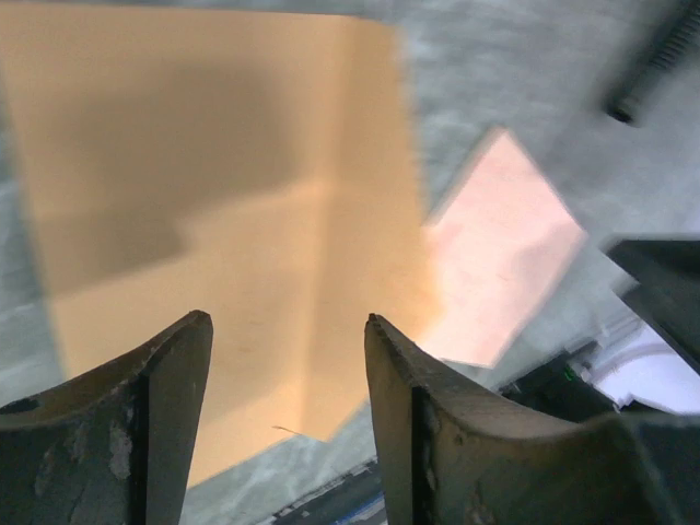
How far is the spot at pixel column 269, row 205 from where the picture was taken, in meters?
About 0.183m from the camera.
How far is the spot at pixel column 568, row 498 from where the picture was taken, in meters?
About 0.042m from the camera.
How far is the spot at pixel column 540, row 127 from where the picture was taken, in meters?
About 0.285m from the camera.
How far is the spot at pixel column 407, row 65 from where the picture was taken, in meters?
About 0.195m from the camera.
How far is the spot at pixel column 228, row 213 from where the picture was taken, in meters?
About 0.172m from the camera.
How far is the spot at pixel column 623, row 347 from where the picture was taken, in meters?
About 0.745m from the camera.
